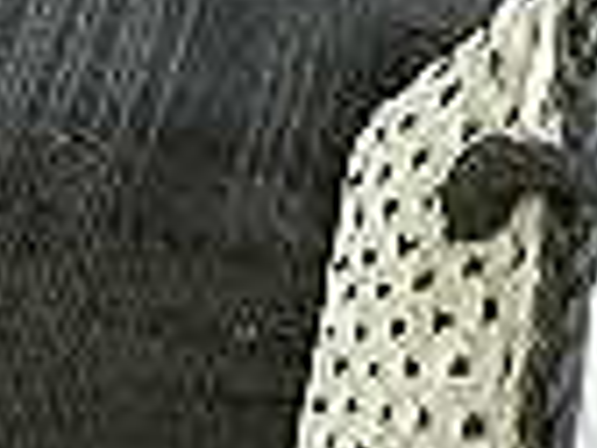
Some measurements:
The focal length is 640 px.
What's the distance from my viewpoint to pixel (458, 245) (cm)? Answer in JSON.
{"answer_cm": 18.5}

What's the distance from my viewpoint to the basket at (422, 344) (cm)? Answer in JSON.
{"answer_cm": 19.2}

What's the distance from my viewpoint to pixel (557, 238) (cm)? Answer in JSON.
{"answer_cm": 14.5}

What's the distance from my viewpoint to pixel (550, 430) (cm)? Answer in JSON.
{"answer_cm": 13.1}

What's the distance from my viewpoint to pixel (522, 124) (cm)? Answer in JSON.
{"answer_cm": 16.1}

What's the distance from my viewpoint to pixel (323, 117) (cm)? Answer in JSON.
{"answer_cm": 31.2}

